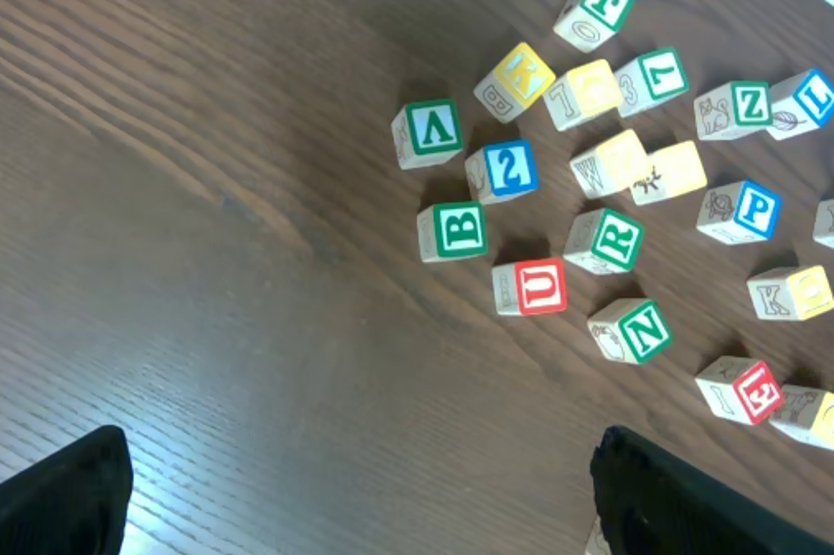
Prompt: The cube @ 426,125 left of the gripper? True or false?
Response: false

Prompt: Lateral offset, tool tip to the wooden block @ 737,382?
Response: right 23.2 centimeters

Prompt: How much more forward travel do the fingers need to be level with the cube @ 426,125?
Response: 23.3 centimeters

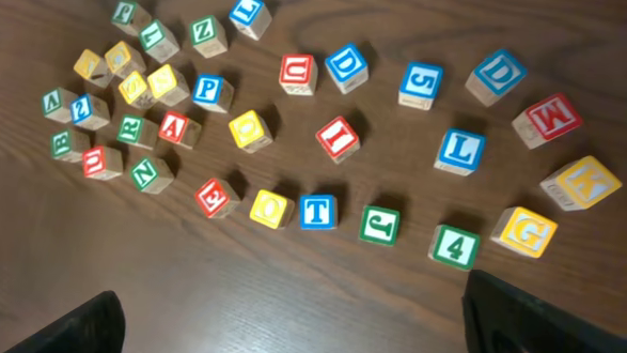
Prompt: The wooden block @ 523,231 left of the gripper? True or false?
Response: false

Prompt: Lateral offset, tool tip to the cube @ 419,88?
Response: right 11.9 centimeters

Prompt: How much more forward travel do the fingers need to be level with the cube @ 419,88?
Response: 23.9 centimeters

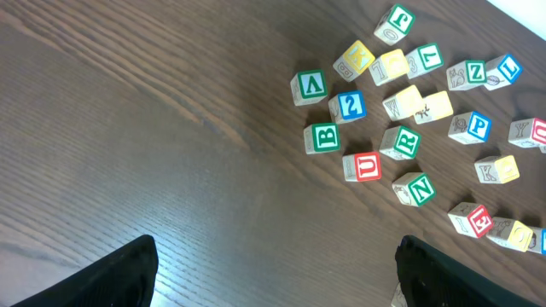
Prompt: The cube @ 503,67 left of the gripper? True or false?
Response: false

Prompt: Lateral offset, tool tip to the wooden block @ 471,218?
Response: right 23.2 centimeters

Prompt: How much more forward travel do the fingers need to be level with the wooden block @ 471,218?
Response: 18.8 centimeters

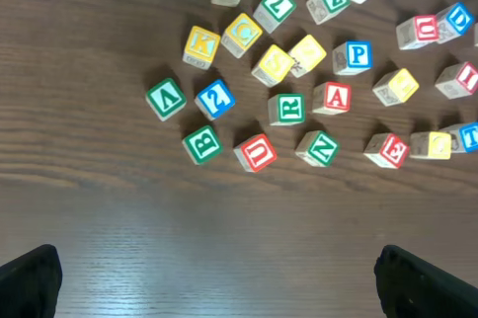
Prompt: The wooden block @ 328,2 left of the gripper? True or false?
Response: false

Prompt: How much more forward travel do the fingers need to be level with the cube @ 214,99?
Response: 24.3 centimeters

